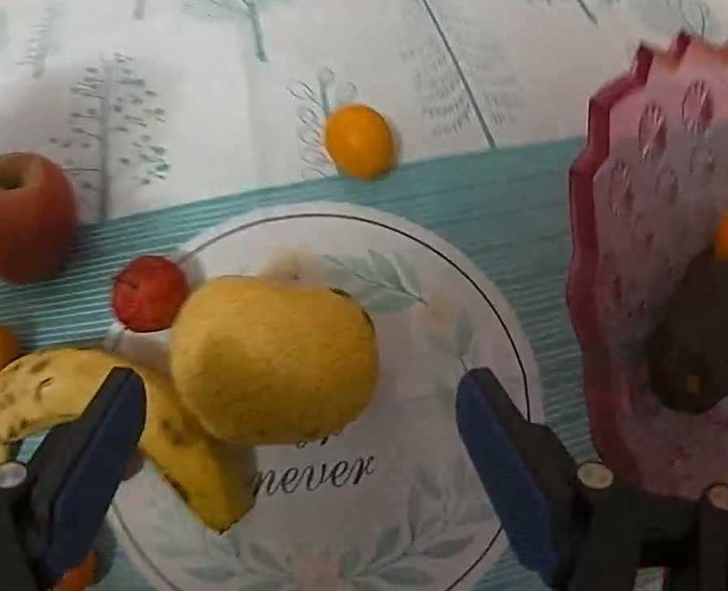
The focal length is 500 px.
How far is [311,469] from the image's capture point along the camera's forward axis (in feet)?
0.647

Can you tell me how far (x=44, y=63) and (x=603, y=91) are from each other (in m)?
0.350

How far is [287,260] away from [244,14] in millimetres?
175

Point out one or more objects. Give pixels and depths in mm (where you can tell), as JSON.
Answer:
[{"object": "yellow pear-like fruit", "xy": [273, 357], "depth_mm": 148}, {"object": "pink glass bowl", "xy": [696, 138]}, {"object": "dark avocado", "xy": [713, 341], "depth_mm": 156}, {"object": "small red apple", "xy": [150, 292], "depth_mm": 195}, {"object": "white plate", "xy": [429, 511], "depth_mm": 192}]

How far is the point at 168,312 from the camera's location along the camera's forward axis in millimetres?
199

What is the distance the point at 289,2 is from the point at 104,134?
146 millimetres

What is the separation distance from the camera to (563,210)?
0.230 metres

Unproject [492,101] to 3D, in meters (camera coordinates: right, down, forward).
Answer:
(0.073, -0.103, 0.250)

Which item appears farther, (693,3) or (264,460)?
(693,3)

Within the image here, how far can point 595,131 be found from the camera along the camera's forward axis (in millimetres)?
165

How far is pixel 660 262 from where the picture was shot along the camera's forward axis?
0.206 metres

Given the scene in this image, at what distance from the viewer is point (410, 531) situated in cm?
18.9

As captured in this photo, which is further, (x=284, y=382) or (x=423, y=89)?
(x=423, y=89)

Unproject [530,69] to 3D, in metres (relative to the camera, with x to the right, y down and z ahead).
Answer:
(0.101, -0.128, 0.257)

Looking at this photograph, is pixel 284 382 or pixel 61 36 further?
pixel 61 36

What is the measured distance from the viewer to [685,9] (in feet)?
0.912

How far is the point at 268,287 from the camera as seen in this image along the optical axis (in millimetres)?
157

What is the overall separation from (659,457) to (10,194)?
29.4 centimetres
